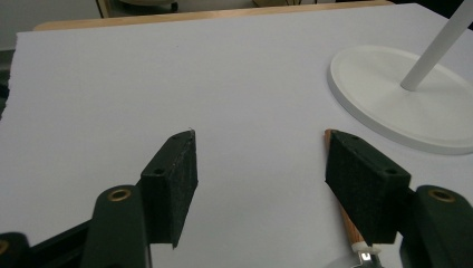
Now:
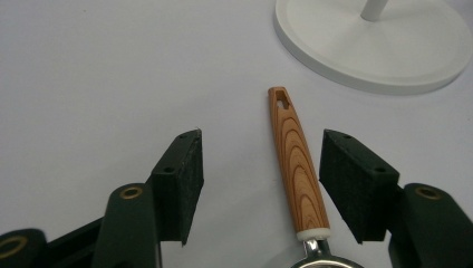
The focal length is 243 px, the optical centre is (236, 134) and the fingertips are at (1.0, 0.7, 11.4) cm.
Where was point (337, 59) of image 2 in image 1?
[381, 116]
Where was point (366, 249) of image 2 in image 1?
out of view
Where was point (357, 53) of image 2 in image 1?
[398, 113]
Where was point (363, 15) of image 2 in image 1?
[402, 84]
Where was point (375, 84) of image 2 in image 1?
[413, 140]
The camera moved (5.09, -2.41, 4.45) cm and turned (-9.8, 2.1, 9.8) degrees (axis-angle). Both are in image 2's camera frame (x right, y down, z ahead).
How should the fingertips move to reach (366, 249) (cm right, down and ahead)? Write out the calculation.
Same point in image 1: out of view, so can't triangulate
Depth: about 14.8 cm
Right of the camera = (x - centre x) * depth / focal length = (366 - 236) * 14.8 / 243 = 7.9 cm
Down from the camera = (y - centre y) * depth / focal length = (249 - 134) * 14.8 / 243 = 7.0 cm
Offset = (right, down, depth) - fingertips = (7.9, 7.0, 14.8) - (1.0, 0.7, 11.4) = (6.9, 6.3, 3.4) cm
Between the fingers? no
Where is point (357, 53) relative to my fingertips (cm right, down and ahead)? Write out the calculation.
Same point in image 1: (398, 113)
Lens distortion: small
Without the rotation = (398, 113) rotated by (9.8, -2.1, -9.8) degrees = (382, 44)
Disparity in x = 382 - 357 = 25 px
Pixels from centre = 382 - 236 = 146 px
Depth = (focal length * move right - pixels from centre * move ahead) / disparity = (243 * 5.09 - 146 * 4.45) / 25 = (1236.87 - 649.7) / 25 = 587.17 / 25 = 23.5 cm
Right of the camera = (x - centre x) * depth / focal length = (357 - 236) * 23.5 / 243 = 11.7 cm
Down from the camera = (y - centre y) * depth / focal length = (53 - 134) * 23.5 / 243 = -7.8 cm
Offset = (right, down, depth) - fingertips = (11.7, -7.8, 23.5) - (1.0, 0.7, 11.4) = (10.7, -8.5, 12.1) cm
Between the fingers? no
